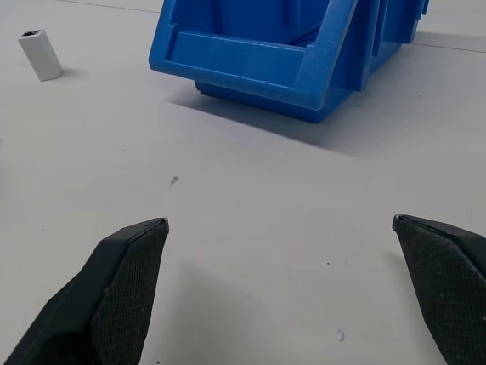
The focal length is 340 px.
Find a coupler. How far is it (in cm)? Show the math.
Pixel: (41, 55)
Endpoints: (29, 61), (52, 50)
Apparent size = √((52 − 29)² + (61 − 50)²) = 25 px
True size ≈ 2.0 cm
Depth = focal length × true size ÷ apparent size = 340 × 2.0 ÷ 25 = 27.2 cm
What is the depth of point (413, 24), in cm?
22.1
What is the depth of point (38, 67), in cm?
26.6
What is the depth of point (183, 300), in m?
0.112
